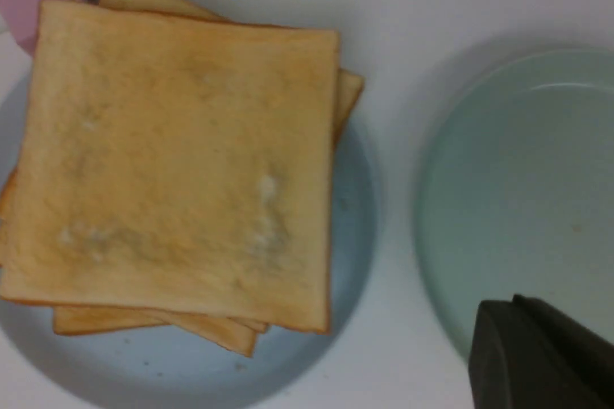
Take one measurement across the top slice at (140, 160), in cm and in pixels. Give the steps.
Real span ~ 12.7 cm
Endpoints: (21, 149), (330, 180)
Apparent span = sqrt((330 - 21)**2 + (180 - 149)**2) = 311 px
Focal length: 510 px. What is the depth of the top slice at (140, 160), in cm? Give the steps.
Depth = focal length * real span / apparent span = 510 * 12.7 / 311 = 20.8 cm
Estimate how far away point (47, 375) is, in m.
0.234
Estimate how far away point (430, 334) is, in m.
0.259
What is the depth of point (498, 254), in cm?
26.6
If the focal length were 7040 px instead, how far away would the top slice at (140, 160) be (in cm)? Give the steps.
Depth = focal length * real span / apparent span = 7040 * 12.7 / 311 = 287.5 cm
